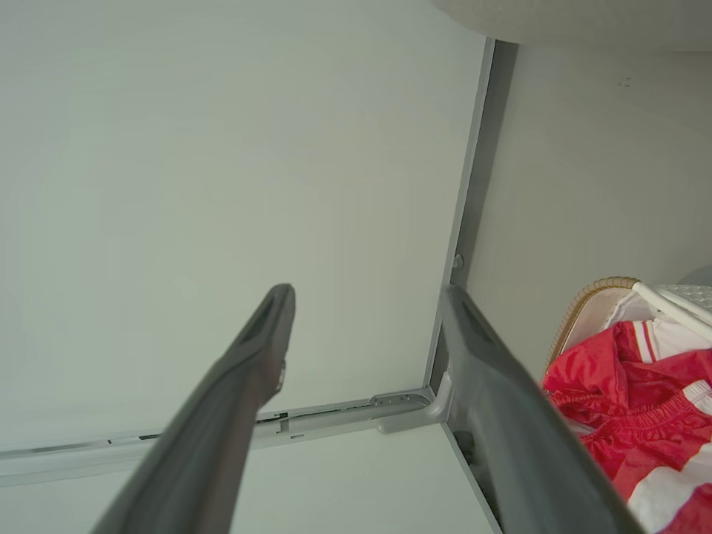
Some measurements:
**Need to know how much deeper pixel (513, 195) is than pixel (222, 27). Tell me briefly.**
Around 16.4 cm, I think.

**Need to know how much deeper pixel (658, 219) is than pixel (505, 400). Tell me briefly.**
Around 40.2 cm, I think.

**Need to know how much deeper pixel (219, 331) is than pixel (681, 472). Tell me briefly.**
Around 55.4 cm, I think.

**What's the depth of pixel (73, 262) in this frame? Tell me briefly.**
Somewhere near 69.8 cm.

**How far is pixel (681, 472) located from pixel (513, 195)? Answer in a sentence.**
It comes to 57.2 cm.

